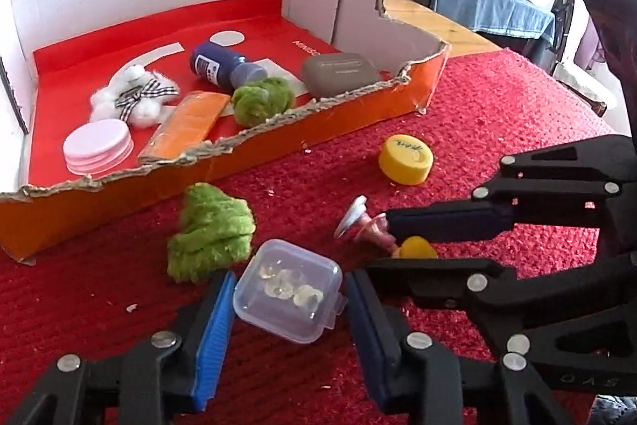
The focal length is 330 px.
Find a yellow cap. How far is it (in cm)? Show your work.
Location: (405, 158)
Endpoints: (381, 149), (429, 170)
Apparent size = √((429 - 381)² + (170 - 149)²) = 52 px
Physical size ≈ 2.8 cm
Distance from the camera = focal length × physical size / apparent size = 330 × 2.8 / 52 = 17.8 cm
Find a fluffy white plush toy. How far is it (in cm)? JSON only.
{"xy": [135, 99], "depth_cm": 17.5}
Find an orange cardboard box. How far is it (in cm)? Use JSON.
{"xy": [76, 4], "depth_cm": 20.2}
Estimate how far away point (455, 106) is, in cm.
23.8
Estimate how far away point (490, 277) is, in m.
0.091
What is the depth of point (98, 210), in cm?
11.9
